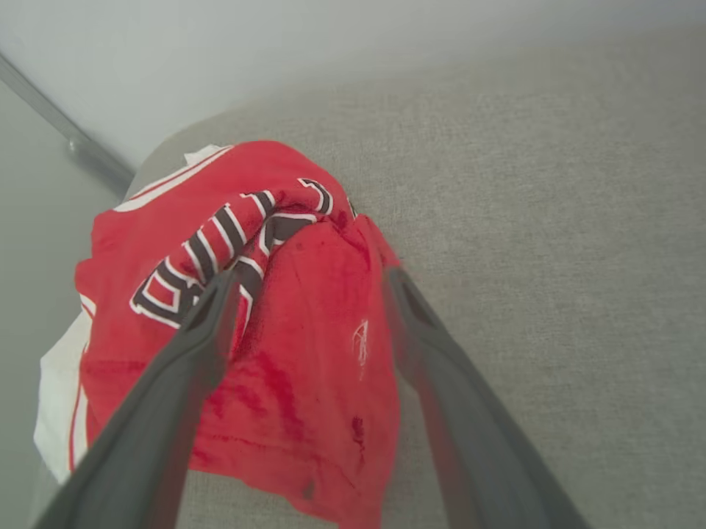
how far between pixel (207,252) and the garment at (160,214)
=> 65 millimeters
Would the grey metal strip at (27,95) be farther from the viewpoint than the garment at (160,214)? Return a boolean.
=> True
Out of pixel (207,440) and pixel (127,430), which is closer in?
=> Pixel (127,430)
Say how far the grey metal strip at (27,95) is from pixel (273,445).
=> 587 millimeters
